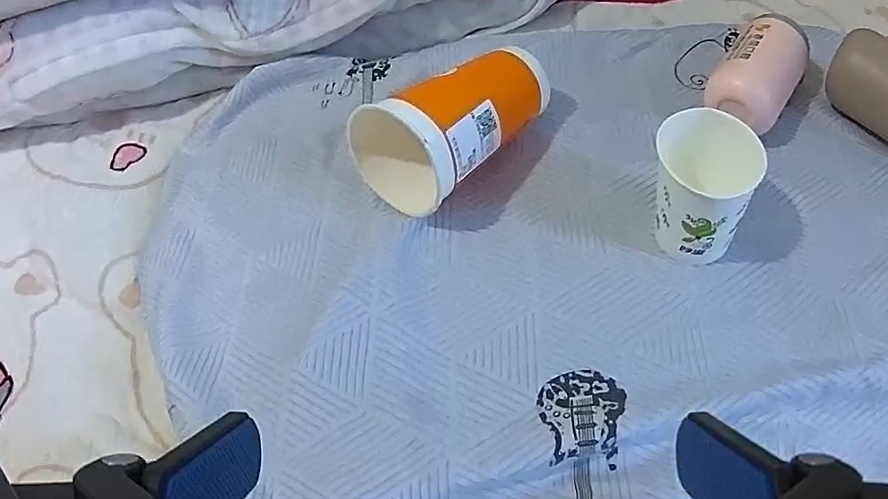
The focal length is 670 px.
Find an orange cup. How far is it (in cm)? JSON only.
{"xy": [415, 144], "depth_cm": 42.2}
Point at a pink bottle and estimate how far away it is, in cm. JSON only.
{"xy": [764, 63], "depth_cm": 44.6}
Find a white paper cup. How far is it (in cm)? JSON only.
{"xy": [709, 153], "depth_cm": 37.3}
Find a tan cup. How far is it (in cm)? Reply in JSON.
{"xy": [883, 88], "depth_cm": 43.0}
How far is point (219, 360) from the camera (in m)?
0.406
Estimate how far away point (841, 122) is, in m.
0.480
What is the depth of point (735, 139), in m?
0.374
